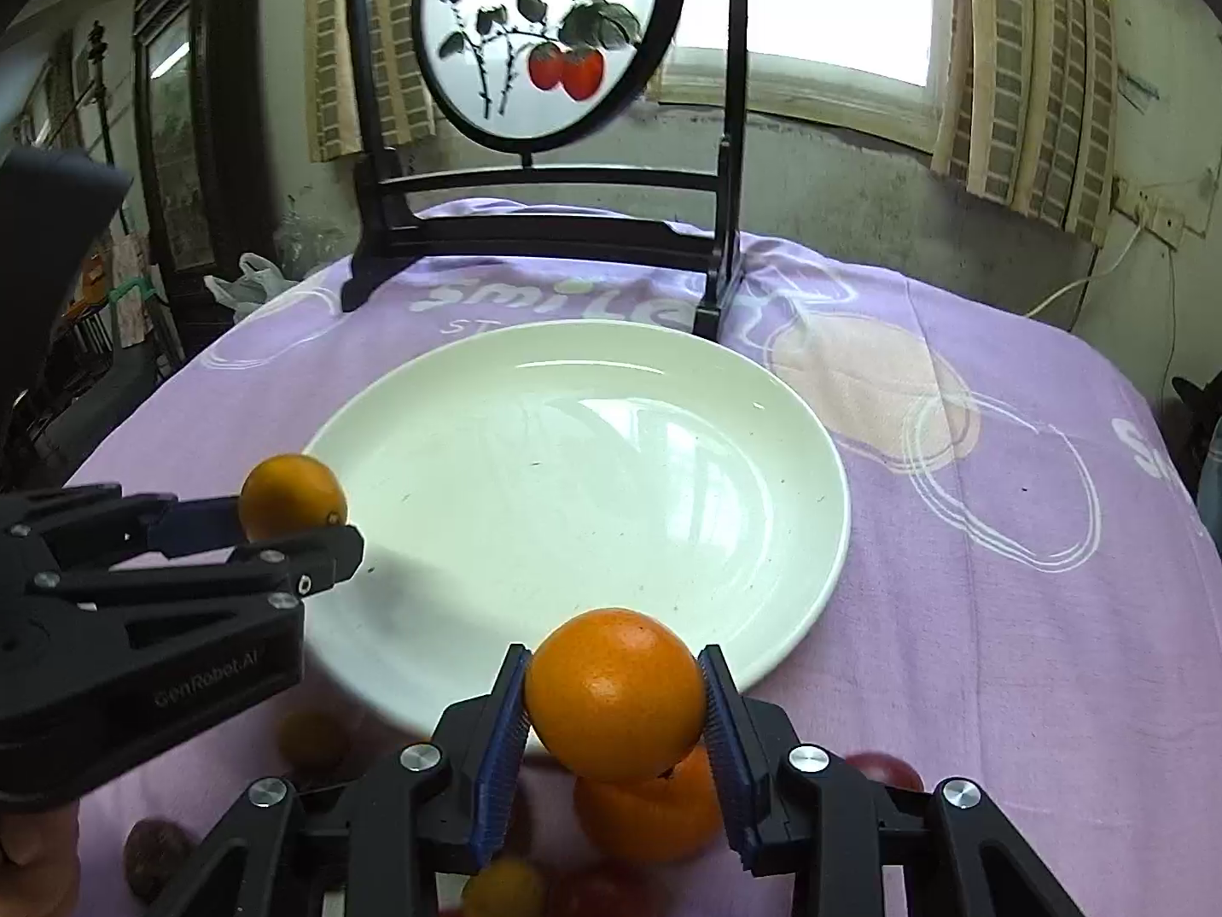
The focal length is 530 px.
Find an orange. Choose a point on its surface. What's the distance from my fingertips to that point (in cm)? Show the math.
Where the fingertips would meet: at (620, 671), depth ≈ 12.9 cm
Orange: at (615, 690), depth ≈ 9.5 cm
Forward = object depth − fingertip depth = 9.5 − 12.9 = -3.4 cm
Right of the fingertips ≈ -0.1 cm
Down from the fingertips ≈ -0.6 cm
Total distance = √(forward² + right² + down²) = √((-3.4)² + (-0.1)² + (-0.6)²) = 3.5 cm
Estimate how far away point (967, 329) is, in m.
0.356
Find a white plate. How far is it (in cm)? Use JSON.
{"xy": [535, 474], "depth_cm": 25.7}
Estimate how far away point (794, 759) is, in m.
0.073
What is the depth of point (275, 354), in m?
0.363
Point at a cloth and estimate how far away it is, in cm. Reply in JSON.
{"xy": [1028, 624], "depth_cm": 18.9}
